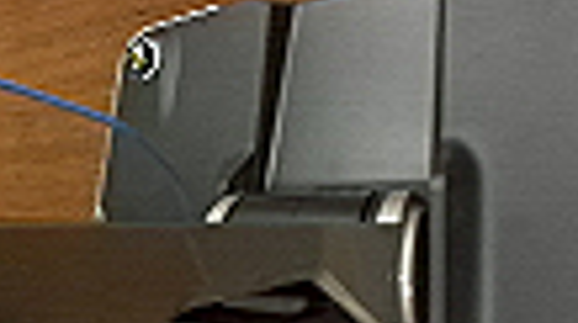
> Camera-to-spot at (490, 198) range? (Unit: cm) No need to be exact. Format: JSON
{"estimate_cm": 39}
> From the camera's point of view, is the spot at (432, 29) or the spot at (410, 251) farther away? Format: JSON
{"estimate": "spot at (432, 29)"}
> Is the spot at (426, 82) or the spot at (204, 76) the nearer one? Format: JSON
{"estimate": "spot at (426, 82)"}
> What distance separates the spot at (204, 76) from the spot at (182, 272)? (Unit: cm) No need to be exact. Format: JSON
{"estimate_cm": 42}
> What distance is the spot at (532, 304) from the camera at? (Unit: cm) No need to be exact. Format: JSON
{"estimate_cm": 36}
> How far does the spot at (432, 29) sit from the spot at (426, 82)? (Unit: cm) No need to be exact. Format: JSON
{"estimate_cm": 6}
